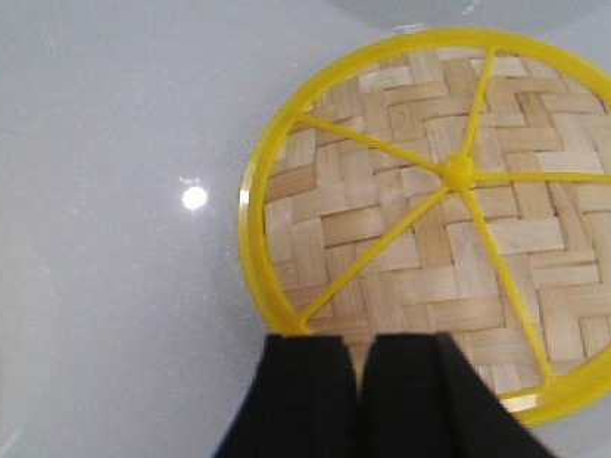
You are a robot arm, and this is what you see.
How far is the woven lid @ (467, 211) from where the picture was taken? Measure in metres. approx. 0.333 metres
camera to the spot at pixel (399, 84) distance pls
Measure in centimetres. approx. 38.3 centimetres
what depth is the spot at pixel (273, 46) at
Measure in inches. approx. 17.4 inches
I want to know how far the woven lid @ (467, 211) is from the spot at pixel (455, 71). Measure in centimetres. approx. 9.1 centimetres
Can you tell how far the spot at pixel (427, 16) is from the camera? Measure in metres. approx. 0.436 metres
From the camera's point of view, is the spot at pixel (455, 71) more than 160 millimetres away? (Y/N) Y
